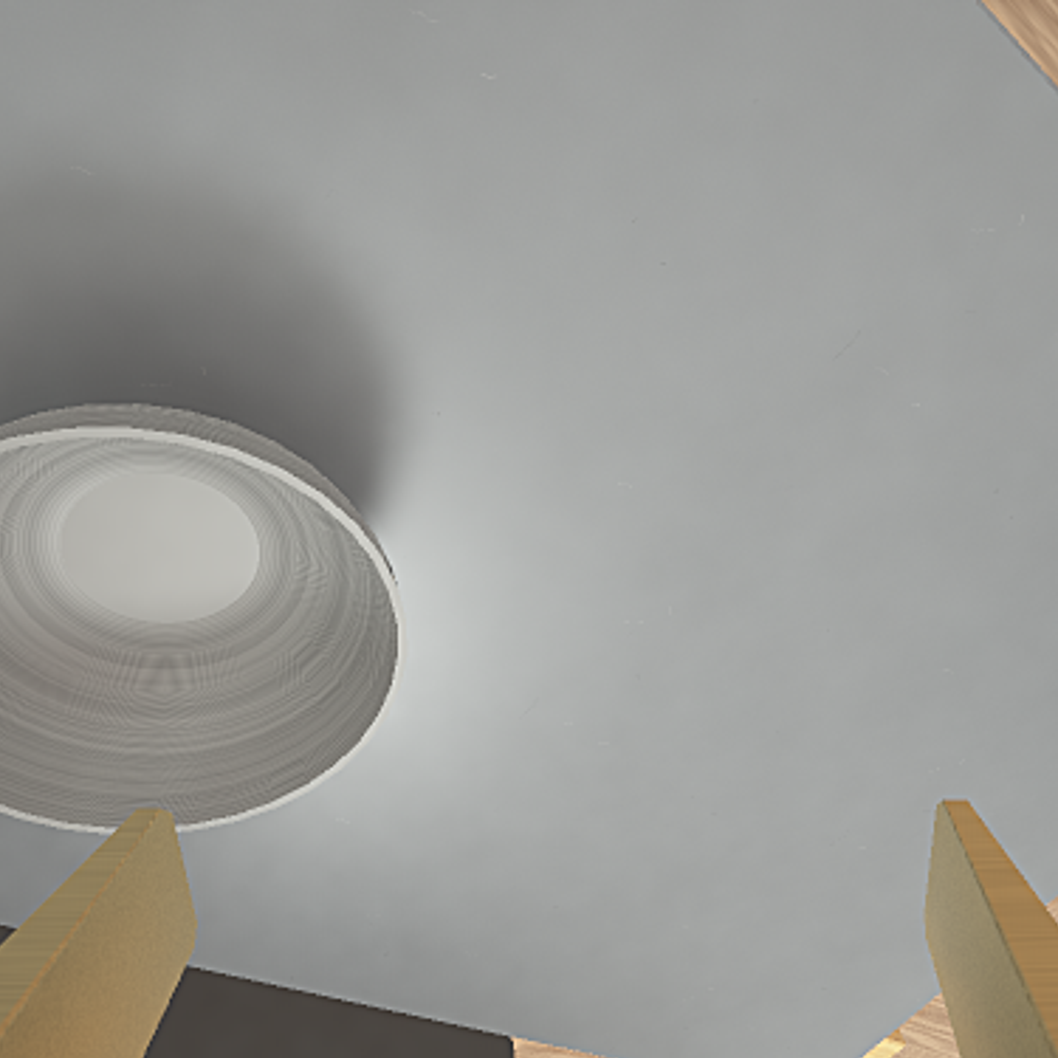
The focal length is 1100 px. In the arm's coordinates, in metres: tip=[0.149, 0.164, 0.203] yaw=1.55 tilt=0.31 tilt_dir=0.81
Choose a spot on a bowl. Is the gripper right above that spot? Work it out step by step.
Bowl: pixel (153, 619)
Spot straight below the gripper: (404, 129)
Error right in the picture ~ -0.112 m
Error up in the picture ~ -0.161 m
Picture right, in the arm's axes = (cos(yaw), sin(yaw)) = (cos(1.55), sin(1.55)) = (0.021, 1.000)
Picture up, in the arm's axes = (-sin(yaw), cos(yaw)) = (-1.000, 0.021)
Move = error right * picture right + error up * picture up = -0.112 * (0.021, 1.000) + (-0.161) * (-1.000, 0.021) = (0.159, -0.115) m
Target = tip + move = (0.149, 0.164) + (0.159, -0.115) = (0.308, 0.049) m
Length of the move = sqrt(0.159**2 + (-0.115)**2) = 0.196 m
Lined up (within 0.02 m)? 0.196 >= 0.02, so no
